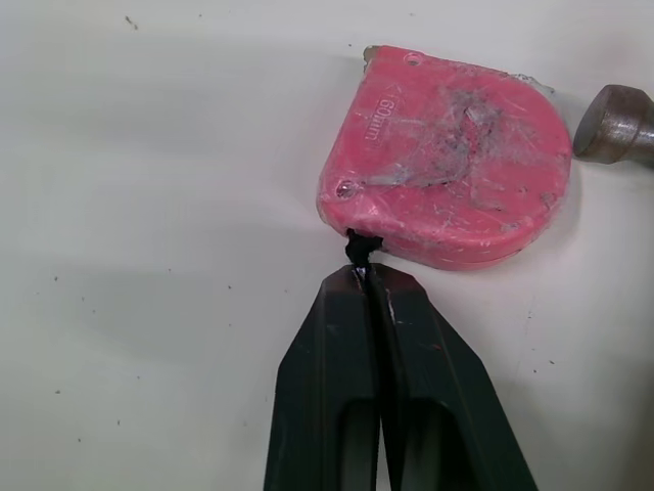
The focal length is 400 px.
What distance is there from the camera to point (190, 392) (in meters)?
0.093

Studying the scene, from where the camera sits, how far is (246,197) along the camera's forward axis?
0.370ft

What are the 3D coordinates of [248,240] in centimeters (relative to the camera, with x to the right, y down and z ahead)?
(-2.2, -0.1, 10.8)

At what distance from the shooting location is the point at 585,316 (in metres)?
0.095

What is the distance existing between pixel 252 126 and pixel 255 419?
0.083m

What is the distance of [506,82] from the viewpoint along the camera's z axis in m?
0.101

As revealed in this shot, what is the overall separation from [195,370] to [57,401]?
34 mm

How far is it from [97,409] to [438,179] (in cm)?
9.6

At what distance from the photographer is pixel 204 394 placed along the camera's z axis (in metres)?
0.092

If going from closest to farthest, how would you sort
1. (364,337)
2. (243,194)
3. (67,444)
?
(364,337)
(67,444)
(243,194)

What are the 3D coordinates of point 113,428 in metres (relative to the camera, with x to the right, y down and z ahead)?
(-0.050, 0.042, 0.090)

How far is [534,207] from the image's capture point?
0.088 meters

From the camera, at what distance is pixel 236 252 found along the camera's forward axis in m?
0.106

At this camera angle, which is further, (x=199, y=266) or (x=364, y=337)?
(x=199, y=266)

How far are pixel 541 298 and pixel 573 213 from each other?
0.027m

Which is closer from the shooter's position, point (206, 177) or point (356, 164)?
point (356, 164)

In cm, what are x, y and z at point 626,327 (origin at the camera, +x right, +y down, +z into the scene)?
(7.0, 2.0, 9.3)

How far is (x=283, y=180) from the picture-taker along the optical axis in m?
0.114

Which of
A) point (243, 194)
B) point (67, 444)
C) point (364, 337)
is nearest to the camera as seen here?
point (364, 337)

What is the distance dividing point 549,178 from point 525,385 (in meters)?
0.047

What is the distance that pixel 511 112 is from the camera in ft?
0.322

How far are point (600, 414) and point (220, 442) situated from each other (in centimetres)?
8.3
